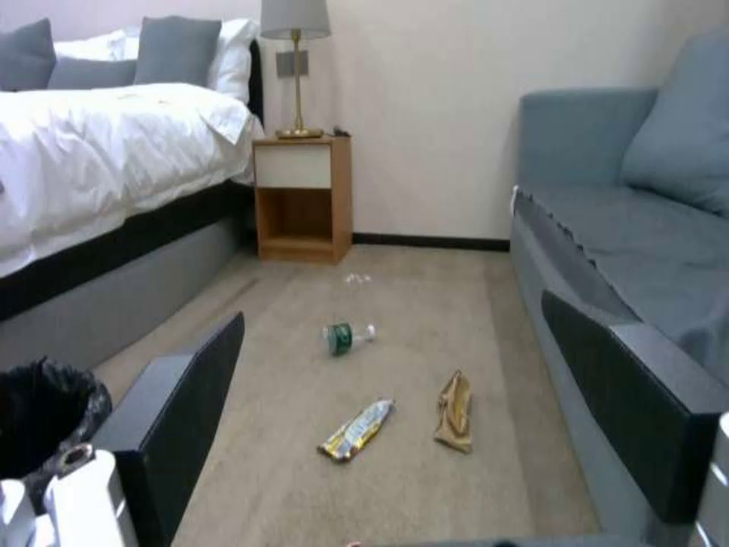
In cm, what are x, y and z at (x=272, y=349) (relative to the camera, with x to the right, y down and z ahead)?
(-27.8, 17.8, 113.7)

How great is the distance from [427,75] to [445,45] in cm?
12.7

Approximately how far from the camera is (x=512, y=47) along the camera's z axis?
168.9cm

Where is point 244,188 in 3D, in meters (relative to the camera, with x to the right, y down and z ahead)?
(-0.600, -0.309, 1.873)

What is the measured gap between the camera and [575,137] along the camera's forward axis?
1.56 m

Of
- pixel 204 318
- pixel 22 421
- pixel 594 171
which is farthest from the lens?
pixel 594 171

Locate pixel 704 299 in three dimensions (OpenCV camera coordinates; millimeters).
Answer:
(474, 30, 517)

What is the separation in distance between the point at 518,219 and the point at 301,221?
3.721 feet

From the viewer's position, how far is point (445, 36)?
1742mm

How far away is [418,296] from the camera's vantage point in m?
1.45

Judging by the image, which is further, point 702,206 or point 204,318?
point 204,318

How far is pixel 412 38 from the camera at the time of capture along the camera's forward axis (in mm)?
1776

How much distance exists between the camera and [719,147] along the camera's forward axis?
999 mm

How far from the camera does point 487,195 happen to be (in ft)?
6.09

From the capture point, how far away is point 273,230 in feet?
6.31

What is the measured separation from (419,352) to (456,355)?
10.8 centimetres

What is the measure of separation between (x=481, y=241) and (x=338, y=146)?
81.0 centimetres

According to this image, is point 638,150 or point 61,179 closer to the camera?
point 61,179

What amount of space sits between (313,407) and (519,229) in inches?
35.14

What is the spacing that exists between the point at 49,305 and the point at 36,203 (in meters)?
0.21

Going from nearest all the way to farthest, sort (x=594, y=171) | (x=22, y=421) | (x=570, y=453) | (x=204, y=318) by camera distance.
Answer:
1. (x=22, y=421)
2. (x=570, y=453)
3. (x=204, y=318)
4. (x=594, y=171)

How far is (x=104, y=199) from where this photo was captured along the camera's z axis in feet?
3.30
